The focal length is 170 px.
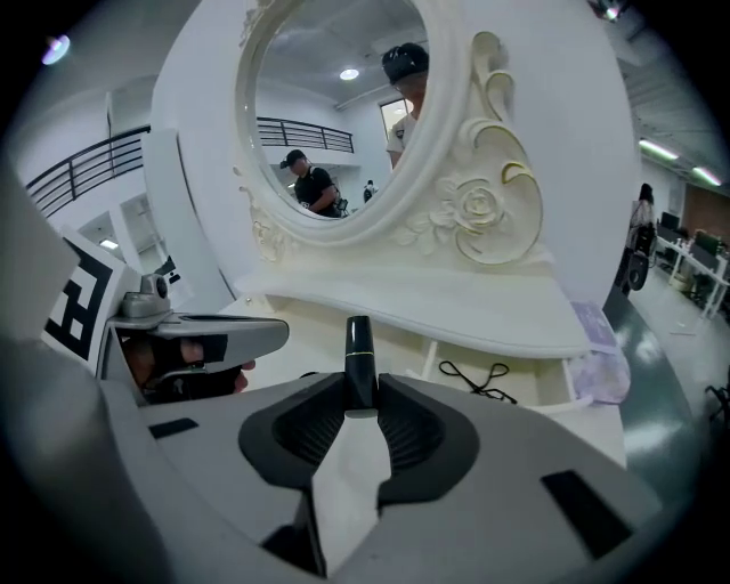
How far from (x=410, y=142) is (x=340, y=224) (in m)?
0.171

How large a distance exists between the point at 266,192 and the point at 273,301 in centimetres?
28.2

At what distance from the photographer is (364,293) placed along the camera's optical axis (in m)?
0.244

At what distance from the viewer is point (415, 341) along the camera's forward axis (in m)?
0.263

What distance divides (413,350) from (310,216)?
1.139 ft

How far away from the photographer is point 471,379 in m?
0.170

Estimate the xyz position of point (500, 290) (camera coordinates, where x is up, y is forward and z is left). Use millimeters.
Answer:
(0, 182, -172)

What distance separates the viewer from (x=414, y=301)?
0.204m

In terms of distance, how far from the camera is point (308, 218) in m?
0.356

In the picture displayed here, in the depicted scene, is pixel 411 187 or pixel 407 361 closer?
pixel 411 187

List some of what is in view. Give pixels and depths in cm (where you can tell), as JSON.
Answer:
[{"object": "open drawer", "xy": [529, 383]}, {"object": "black looped cord", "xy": [477, 389]}, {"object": "shelf", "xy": [456, 302], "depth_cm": 18.3}, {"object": "black cosmetic tube", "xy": [359, 359], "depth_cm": 11.5}]

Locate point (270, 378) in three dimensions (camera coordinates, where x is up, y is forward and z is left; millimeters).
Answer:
(-147, 250, 155)

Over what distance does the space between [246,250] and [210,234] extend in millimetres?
530

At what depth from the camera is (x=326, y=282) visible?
0.309 meters

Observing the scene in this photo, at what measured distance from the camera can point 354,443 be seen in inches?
6.00

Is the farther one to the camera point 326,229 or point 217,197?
point 217,197

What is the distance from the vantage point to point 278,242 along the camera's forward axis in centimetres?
43.0

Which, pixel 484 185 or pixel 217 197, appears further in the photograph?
pixel 217 197
